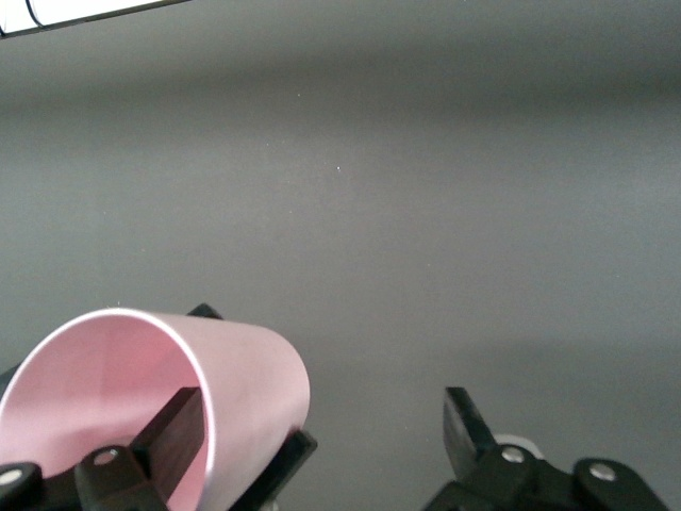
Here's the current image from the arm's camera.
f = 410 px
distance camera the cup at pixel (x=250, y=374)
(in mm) 147 mm
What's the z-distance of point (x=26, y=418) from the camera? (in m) 0.151 m
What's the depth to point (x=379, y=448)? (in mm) 524 mm
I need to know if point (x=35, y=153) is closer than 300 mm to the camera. no
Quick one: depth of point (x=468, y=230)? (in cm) 48.2 cm
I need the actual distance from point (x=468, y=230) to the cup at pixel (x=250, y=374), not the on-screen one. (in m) 0.388 m
